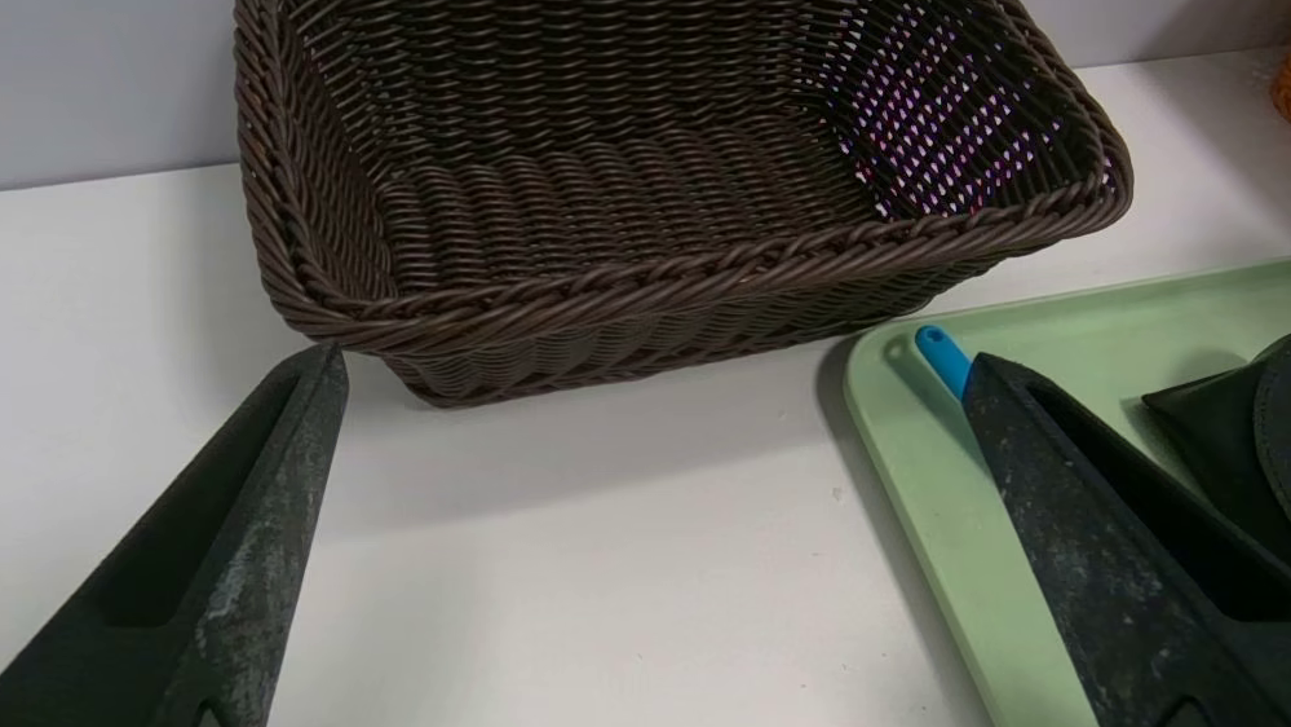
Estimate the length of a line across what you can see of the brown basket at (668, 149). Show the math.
Physical span ≈ 29.8 cm
Edge pixels: (245, 199), (1064, 61)
Apparent span = sqrt((1064 - 245)^2 + (199 - 61)^2) = 831 px
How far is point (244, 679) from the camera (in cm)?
8.4
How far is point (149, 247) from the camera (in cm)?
38.2
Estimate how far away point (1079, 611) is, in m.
0.10
